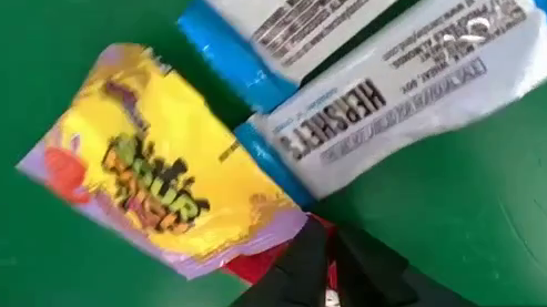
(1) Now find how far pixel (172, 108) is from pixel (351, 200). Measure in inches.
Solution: 2.5 inches
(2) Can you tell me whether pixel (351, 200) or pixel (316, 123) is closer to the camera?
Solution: pixel (316, 123)
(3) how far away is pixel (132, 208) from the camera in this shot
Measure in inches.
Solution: 5.0 inches
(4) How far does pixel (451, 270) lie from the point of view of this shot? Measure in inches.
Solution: 5.2 inches
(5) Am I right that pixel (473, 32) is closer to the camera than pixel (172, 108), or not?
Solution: yes
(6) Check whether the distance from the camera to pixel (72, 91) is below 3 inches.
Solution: no
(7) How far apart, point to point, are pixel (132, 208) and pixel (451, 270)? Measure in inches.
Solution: 4.7 inches
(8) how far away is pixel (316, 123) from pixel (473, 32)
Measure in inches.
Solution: 1.7 inches
